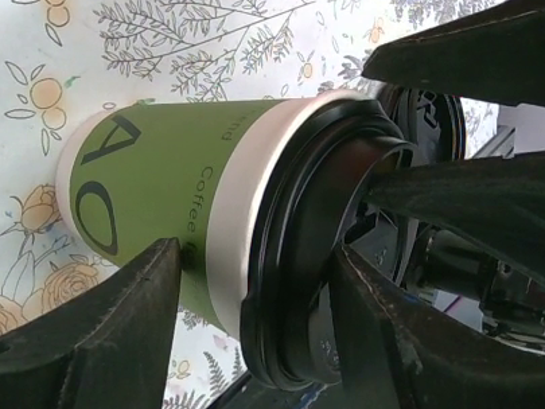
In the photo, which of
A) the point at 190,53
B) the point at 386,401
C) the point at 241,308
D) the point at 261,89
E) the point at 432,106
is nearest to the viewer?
the point at 386,401

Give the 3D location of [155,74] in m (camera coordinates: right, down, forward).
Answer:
(-0.052, -0.058, 0.233)

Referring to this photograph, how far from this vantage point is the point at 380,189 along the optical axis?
5.87 inches

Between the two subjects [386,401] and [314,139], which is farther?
[314,139]

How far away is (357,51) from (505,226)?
239mm

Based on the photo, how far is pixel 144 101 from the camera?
23.0 centimetres

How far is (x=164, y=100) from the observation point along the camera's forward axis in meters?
0.240

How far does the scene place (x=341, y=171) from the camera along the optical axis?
139 mm

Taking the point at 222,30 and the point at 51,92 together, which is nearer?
the point at 51,92

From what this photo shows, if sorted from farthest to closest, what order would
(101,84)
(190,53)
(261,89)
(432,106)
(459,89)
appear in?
(432,106) > (261,89) > (190,53) > (101,84) > (459,89)

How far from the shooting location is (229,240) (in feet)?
0.442

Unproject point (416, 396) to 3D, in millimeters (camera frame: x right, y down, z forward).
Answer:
(19, 25, 69)

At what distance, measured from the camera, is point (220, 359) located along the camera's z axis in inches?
12.15

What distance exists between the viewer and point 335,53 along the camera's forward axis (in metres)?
0.345

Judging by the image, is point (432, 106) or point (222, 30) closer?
point (222, 30)

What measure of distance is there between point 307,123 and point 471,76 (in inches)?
2.69

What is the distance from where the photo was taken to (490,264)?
0.479 meters

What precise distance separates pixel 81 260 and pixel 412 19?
1.087 feet

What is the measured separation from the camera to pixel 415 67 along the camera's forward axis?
171 mm

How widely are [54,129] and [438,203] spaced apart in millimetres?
142

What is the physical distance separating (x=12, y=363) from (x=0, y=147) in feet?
0.477

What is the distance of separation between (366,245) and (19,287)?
134 millimetres

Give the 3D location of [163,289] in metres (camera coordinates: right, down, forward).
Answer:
(-0.026, 0.020, 0.124)
